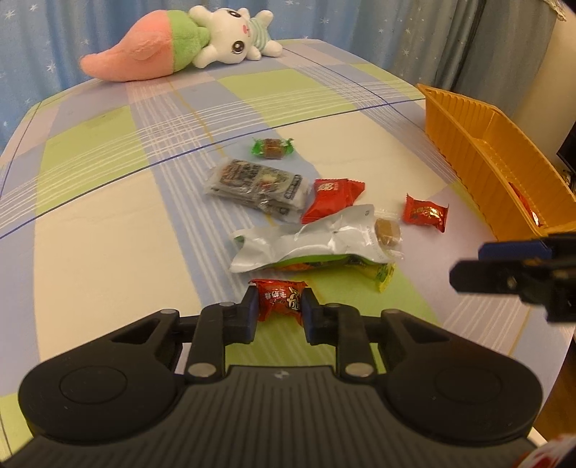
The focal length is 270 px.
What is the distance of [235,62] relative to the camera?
0.44m

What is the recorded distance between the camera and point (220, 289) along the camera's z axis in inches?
7.15

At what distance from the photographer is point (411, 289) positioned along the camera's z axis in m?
0.19

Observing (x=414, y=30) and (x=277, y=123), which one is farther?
(x=414, y=30)

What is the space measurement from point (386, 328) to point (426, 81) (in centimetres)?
139.9

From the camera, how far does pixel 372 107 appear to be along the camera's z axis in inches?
14.58

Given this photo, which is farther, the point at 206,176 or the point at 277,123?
the point at 277,123

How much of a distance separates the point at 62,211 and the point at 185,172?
0.14 metres

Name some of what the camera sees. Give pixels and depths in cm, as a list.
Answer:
- white pouch (306, 241): 18.3 cm
- red candy (279, 301): 14.6 cm

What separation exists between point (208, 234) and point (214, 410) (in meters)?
0.17

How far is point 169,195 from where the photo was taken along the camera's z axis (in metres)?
0.23

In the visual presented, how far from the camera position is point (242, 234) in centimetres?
19.3

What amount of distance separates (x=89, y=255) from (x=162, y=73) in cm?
35.5

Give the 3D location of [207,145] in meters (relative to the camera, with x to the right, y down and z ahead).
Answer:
(-0.080, -0.090, 0.276)

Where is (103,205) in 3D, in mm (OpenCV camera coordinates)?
(-169, -22, 216)

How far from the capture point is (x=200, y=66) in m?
0.41

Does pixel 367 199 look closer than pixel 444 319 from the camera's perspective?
No

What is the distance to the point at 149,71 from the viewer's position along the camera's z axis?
0.36m
